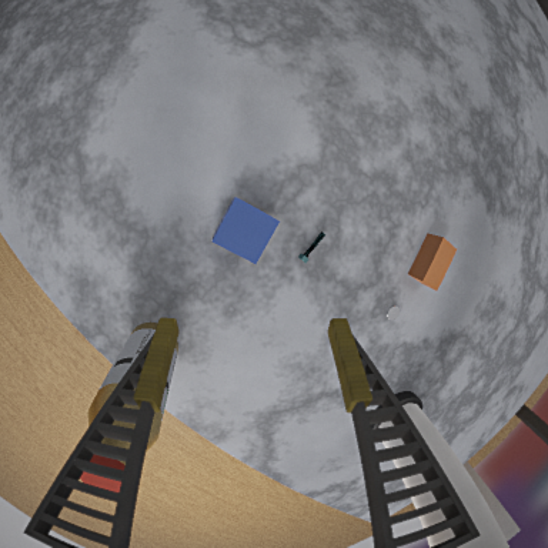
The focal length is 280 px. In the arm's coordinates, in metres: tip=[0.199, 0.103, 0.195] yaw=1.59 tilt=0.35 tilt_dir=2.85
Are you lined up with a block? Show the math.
Block: pixel (244, 230)
Going straight down, the gripper lands at: (234, 251)
Offset right in the picture ~ 0.005 m
Offset up in the picture ~ 0.024 m
Picture right, in the arm's axes = (cos(yaw), sin(yaw)) = (cos(1.59), sin(1.59)) = (-0.019, 1.000)
Picture up, in the arm's axes = (-sin(yaw), cos(yaw)) = (-1.000, -0.019)
Move = offset right * picture right + offset up * picture up = 0.005 * (-0.019, 1.000) + 0.024 * (-1.000, -0.019) = (-0.024, 0.005) m
Target = tip + move = (0.199, 0.103) + (-0.024, 0.005) = (0.175, 0.108) m
Distance to move = sqrt((-0.024)**2 + 0.005**2) = 0.025 m
Lined up (within 0.02 m)? 0.025 >= 0.02, so no
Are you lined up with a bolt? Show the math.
Bolt: pixel (311, 247)
Going straight down, the gripper lands at: (234, 251)
Offset right in the picture ~ 0.072 m
Offset up in the picture ~ 0.004 m
Picture right, in the arm's axes = (cos(yaw), sin(yaw)) = (cos(1.59), sin(1.59)) = (-0.019, 1.000)
Picture up, in the arm's axes = (-sin(yaw), cos(yaw)) = (-1.000, -0.019)
Move = offset right * picture right + offset up * picture up = 0.072 * (-0.019, 1.000) + 0.004 * (-1.000, -0.019) = (-0.005, 0.072) m
Target = tip + move = (0.199, 0.103) + (-0.005, 0.072) = (0.194, 0.175) m
Distance to move = sqrt((-0.005)**2 + 0.072**2) = 0.072 m
Lined up (within 0.02 m)? 0.072 >= 0.02, so no
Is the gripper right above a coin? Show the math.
Coin: pixel (393, 313)
Going straight down, the gripper lands at: (234, 251)
Offset right in the picture ~ 0.182 m
Offset up in the picture ~ -0.075 m
Picture right, in the arm's axes = (cos(yaw), sin(yaw)) = (cos(1.59), sin(1.59)) = (-0.019, 1.000)
Picture up, in the arm's axes = (-sin(yaw), cos(yaw)) = (-1.000, -0.019)
Move = offset right * picture right + offset up * picture up = 0.182 * (-0.019, 1.000) + (-0.075) * (-1.000, -0.019) = (0.072, 0.183) m
Target = tip + move = (0.199, 0.103) + (0.072, 0.183) = (0.271, 0.286) m
Distance to move = sqrt(0.072**2 + 0.183**2) = 0.197 m
Lined up (within 0.02 m)? 0.197 >= 0.02, so no
